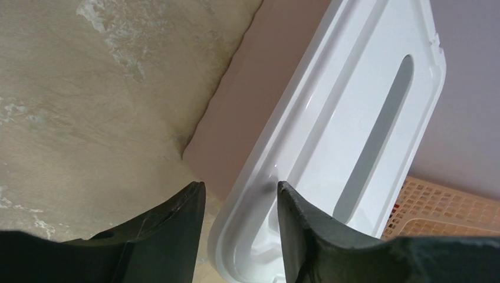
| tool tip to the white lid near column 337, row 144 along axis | 4 centimeters |
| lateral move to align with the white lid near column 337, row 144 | 7 centimeters right |
